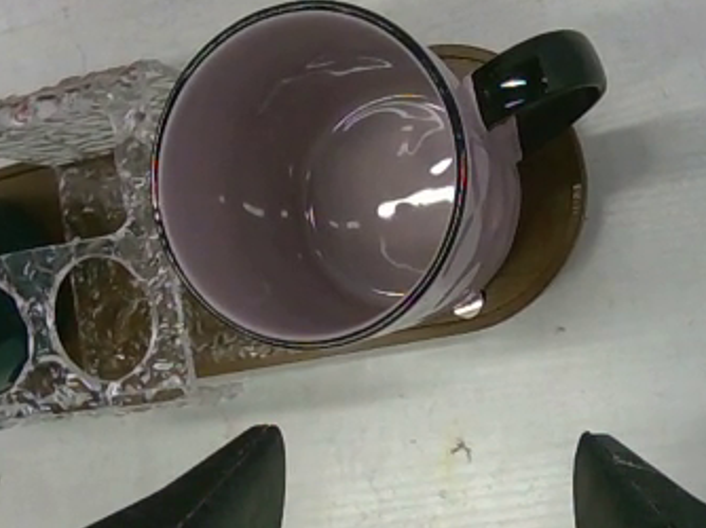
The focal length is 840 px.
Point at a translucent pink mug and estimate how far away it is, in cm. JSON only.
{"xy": [341, 186], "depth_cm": 28.8}
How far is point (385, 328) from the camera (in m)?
0.209
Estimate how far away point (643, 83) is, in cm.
29.3
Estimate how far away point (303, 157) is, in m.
0.280
